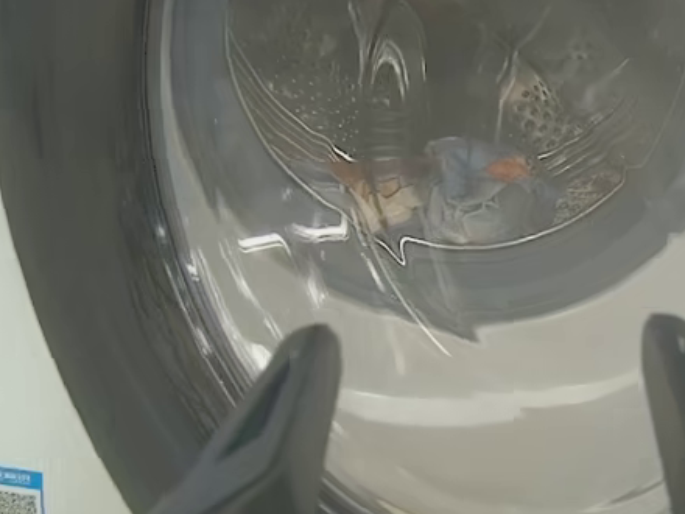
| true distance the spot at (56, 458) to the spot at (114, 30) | 12 in |
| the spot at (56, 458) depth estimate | 21 in |
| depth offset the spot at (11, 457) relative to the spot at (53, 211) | 6 in |
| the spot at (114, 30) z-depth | 14 in |
